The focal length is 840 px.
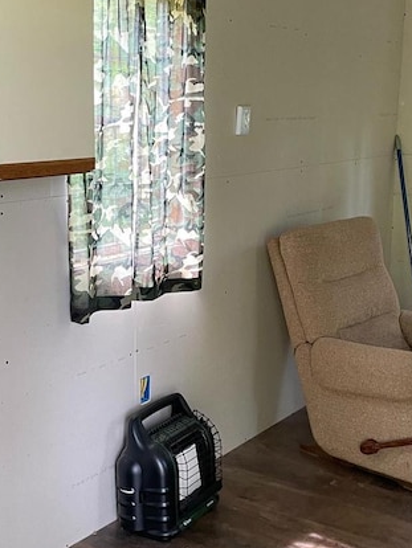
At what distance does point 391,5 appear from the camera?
4.45 metres

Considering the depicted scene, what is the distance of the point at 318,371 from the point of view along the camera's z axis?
338 cm

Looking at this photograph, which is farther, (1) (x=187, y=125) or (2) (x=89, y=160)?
(1) (x=187, y=125)

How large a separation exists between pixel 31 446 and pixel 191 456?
587 mm

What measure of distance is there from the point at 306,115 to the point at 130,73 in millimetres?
1398

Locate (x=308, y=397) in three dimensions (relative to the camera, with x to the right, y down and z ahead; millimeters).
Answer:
(419, 508, 3459)

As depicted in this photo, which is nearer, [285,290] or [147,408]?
[147,408]

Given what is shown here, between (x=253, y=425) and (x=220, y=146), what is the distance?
4.21ft

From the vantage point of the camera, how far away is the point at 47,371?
2.62 meters

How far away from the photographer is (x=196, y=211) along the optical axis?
9.89 feet

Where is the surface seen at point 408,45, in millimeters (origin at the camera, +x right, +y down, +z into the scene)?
(1122, -1267, 4626)

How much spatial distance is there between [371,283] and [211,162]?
39.4 inches

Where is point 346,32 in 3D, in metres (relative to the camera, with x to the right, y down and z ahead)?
(0.68, -1.18, 4.05)

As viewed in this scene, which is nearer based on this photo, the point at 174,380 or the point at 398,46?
the point at 174,380

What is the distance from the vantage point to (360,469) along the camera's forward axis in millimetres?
3455

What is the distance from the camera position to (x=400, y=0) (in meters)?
4.54

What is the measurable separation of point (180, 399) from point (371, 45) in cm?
224

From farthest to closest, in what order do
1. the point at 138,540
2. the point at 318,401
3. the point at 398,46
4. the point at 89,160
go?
the point at 398,46 > the point at 318,401 > the point at 138,540 > the point at 89,160

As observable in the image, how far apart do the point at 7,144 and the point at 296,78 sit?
199cm

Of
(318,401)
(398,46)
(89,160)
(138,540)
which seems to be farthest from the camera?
(398,46)

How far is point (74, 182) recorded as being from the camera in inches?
97.8

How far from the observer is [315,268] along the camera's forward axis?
3.51 m

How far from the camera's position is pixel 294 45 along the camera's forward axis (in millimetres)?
3652
